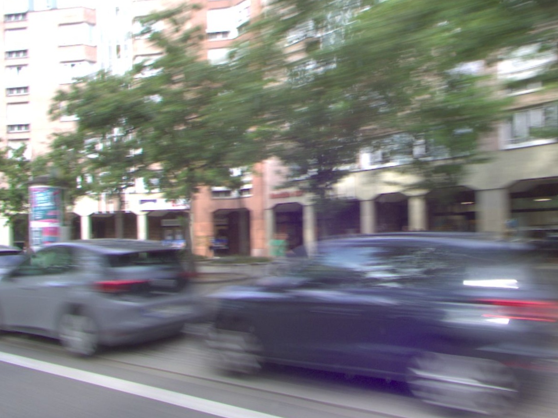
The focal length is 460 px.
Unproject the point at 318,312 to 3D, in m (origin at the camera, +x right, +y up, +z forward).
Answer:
(0.38, -0.96, 4.40)

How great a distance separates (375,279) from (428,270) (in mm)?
634

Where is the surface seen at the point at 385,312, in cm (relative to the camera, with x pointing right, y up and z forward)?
(94, -88, 399)

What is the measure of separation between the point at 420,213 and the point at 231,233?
1794 centimetres

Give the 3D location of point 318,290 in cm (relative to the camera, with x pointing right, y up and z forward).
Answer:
(39, -77, 451)

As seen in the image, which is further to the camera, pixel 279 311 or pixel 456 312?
pixel 279 311

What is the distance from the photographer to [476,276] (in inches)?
145

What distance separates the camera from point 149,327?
21.4ft

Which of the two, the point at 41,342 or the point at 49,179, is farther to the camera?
the point at 49,179

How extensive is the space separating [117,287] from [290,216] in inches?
1073

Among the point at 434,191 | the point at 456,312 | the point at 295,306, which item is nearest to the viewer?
the point at 456,312

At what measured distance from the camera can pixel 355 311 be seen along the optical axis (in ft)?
13.8

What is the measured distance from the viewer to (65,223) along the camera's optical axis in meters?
22.9

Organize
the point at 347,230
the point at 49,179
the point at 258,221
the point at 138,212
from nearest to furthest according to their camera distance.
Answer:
the point at 49,179 < the point at 347,230 < the point at 258,221 < the point at 138,212

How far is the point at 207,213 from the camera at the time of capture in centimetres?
3421

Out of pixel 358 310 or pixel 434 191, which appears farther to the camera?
pixel 434 191

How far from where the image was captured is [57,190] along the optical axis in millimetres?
22728

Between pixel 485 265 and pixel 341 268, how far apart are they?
2539 millimetres

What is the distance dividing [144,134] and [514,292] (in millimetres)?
16631

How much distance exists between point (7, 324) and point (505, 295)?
7.59 m

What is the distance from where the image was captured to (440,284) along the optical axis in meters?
3.83

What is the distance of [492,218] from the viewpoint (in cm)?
1881

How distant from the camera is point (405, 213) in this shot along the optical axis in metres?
26.2
